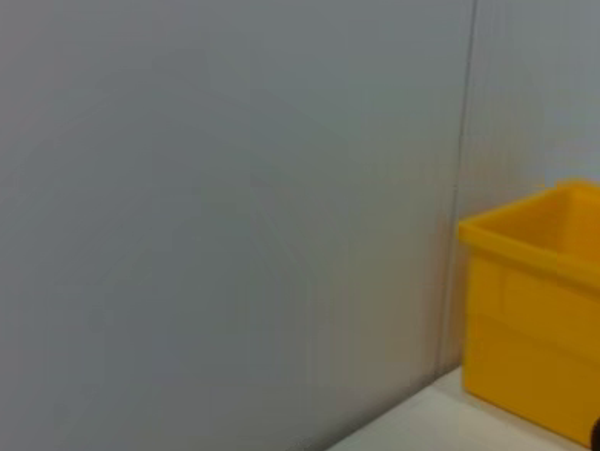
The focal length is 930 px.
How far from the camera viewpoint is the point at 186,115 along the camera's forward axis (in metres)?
0.402

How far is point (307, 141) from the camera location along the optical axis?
0.466 meters

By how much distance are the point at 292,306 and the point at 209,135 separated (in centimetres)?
11.9

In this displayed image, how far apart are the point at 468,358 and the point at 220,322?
8.13 inches

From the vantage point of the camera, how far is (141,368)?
424mm

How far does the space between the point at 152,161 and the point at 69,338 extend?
8.1cm

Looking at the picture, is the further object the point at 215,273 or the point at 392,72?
the point at 392,72

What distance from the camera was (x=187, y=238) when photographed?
42.3 cm

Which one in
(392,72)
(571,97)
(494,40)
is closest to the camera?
(392,72)

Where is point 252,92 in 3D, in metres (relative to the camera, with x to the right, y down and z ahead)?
(-0.021, -0.060, 0.427)

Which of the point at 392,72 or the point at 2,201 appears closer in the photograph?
the point at 2,201

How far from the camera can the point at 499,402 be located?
589 millimetres

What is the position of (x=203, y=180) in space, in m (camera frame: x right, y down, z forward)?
(-0.043, -0.020, 0.419)

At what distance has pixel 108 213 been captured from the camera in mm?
385

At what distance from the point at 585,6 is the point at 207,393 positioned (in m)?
0.389

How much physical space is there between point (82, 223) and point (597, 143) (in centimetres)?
48.6

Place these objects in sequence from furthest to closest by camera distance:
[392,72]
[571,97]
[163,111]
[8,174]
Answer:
[571,97] > [392,72] > [163,111] > [8,174]

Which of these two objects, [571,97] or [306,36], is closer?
[306,36]

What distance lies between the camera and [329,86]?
1.530 ft

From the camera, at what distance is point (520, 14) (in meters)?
0.588

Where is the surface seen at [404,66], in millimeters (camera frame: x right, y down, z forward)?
(57, -86, 508)

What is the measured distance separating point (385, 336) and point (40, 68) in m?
0.297

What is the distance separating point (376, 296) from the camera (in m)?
0.552
